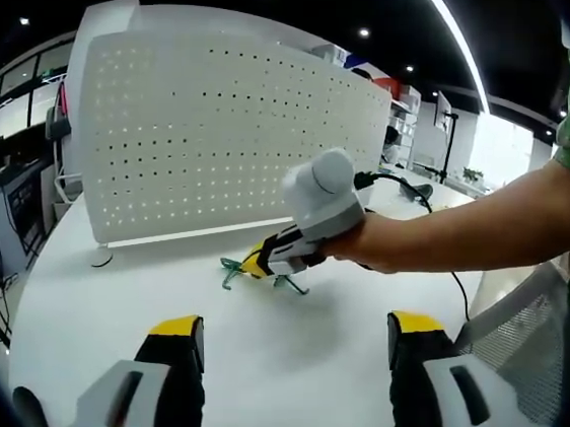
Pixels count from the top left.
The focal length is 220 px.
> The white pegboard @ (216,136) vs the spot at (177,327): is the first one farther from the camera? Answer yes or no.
yes
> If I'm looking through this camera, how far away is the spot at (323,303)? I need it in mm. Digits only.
275
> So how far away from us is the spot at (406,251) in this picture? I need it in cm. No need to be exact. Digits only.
17
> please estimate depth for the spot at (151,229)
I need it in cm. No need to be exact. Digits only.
33
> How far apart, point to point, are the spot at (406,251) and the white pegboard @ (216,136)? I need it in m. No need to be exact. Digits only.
0.32
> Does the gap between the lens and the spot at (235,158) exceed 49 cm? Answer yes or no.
no
